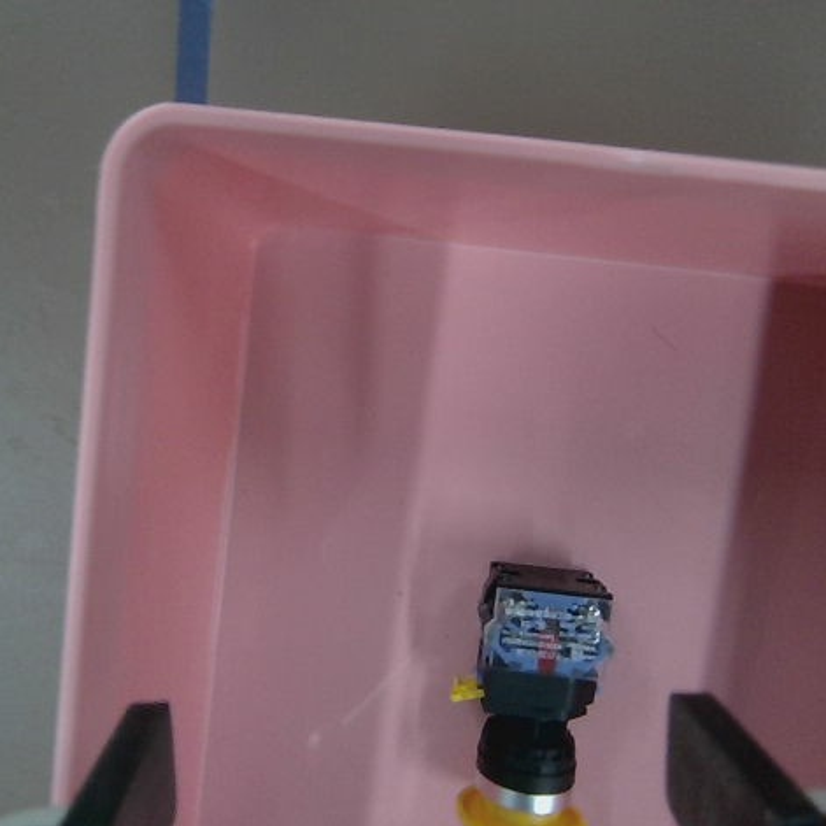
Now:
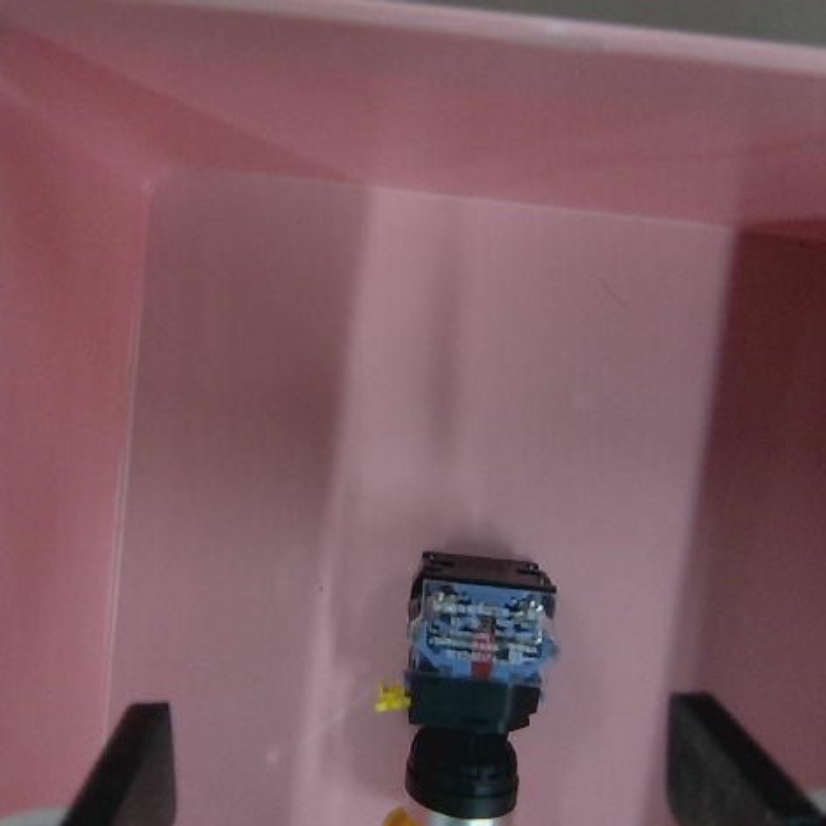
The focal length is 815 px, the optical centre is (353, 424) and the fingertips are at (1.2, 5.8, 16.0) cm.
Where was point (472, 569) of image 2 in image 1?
[537, 578]
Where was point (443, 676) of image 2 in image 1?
[513, 671]
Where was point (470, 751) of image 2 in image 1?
[536, 736]
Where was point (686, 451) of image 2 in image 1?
[725, 476]
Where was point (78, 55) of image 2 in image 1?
[235, 163]
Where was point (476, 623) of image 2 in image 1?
[542, 625]
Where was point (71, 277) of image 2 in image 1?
[200, 325]
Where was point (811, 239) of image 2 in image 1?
out of view
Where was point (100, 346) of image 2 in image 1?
[216, 380]
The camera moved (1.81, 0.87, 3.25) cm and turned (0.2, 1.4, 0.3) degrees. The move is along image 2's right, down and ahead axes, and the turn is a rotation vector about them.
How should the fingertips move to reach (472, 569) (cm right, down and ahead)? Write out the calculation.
In image 1: (537, 578)
Lens distortion: small
Without the rotation = (537, 578) rotated by (-0.2, -1.4, -0.3) degrees = (517, 579)
Disparity in x = 517 - 472 = 45 px
Pixels from centre = 517 - 353 = 164 px
Depth = (focal length * move right - pixels from centre * move ahead) / disparity = (815 * 1.81 - 164 * 3.25) / 45 = (1475.15 - 533) / 45 = 942.15 / 45 = 20.9 cm
Right of the camera = (x - centre x) * depth / focal length = (472 - 353) * 20.9 / 815 = 3.1 cm
Down from the camera = (y - centre y) * depth / focal length = (569 - 424) * 20.9 / 815 = 3.7 cm
From the fingertips = (right, down, depth) - fingertips = (3.1, 3.7, 20.9) - (1.2, 5.8, 16.0) = (1.9, -2.1, 4.9) cm
Would the fingertips close on that exact spot? no
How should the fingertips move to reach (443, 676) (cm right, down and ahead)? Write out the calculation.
In image 1: (513, 671)
Lens distortion: small
Without the rotation = (513, 671) rotated by (-0.2, -1.4, -0.3) degrees = (494, 672)
Disparity in x = 494 - 443 = 51 px
Pixels from centre = 494 - 353 = 141 px
Depth = (focal length * move right - pixels from centre * move ahead) / disparity = (815 * 1.81 - 141 * 3.25) / 51 = (1475.15 - 458.25) / 51 = 1016.9 / 51 = 19.9 cm
Right of the camera = (x - centre x) * depth / focal length = (443 - 353) * 19.9 / 815 = 2.2 cm
Down from the camera = (y - centre y) * depth / focal length = (676 - 424) * 19.9 / 815 = 6.2 cm
From the fingertips = (right, down, depth) - fingertips = (2.2, 6.2, 19.9) - (1.2, 5.8, 16.0) = (1.0, 0.4, 3.9) cm
Would the fingertips close on that exact spot? no
